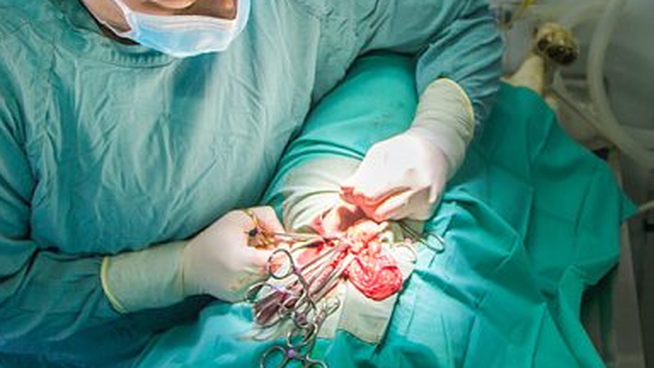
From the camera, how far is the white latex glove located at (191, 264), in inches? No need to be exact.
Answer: Depth: 47 in.
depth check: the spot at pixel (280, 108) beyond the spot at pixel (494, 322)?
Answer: Yes
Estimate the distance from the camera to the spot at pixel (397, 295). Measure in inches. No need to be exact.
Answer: 44 in, roughly.
